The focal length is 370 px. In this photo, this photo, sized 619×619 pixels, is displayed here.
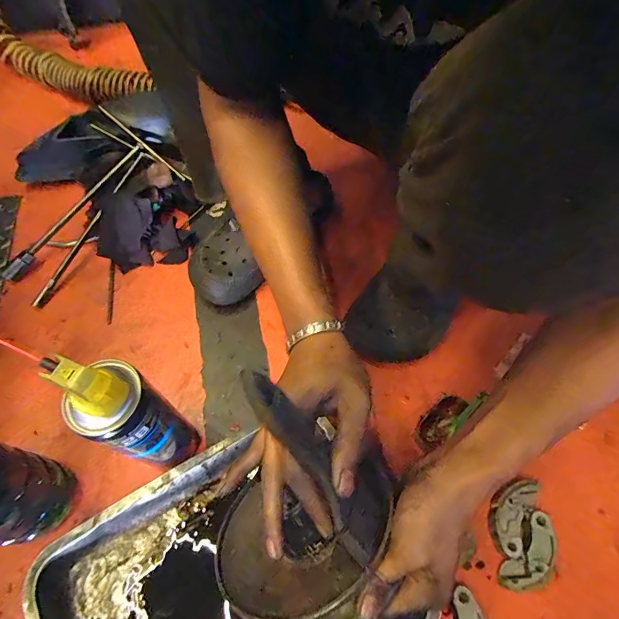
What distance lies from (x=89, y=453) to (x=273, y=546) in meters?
0.323

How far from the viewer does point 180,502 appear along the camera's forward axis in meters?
0.406

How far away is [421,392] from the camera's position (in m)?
0.516

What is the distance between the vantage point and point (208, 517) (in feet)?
1.341

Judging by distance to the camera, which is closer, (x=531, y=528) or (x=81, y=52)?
(x=531, y=528)

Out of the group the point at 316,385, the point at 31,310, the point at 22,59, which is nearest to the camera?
the point at 316,385

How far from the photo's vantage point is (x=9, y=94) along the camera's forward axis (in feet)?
2.671

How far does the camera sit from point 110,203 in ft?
1.889

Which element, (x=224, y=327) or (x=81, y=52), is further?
(x=81, y=52)

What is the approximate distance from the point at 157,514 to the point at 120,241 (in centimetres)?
40.0

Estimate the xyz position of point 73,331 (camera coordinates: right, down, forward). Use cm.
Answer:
(-34.8, 3.3, 52.4)

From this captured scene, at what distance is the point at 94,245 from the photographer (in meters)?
0.560

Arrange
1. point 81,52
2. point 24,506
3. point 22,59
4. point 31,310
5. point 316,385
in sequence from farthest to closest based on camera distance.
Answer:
point 81,52 → point 22,59 → point 31,310 → point 24,506 → point 316,385

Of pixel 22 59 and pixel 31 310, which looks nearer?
pixel 31 310

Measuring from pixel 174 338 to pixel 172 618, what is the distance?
0.323 m

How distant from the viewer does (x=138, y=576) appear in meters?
0.373

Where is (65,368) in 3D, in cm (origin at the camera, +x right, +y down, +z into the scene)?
(-16.9, 4.1, 24.5)

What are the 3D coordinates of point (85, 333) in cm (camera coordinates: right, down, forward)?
(-32.5, 3.5, 51.7)

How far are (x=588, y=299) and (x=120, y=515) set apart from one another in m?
0.440

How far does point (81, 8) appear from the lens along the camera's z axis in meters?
0.895

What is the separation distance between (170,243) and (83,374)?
1.269 feet

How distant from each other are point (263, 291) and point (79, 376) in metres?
0.340

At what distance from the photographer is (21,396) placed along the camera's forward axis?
45.1 cm
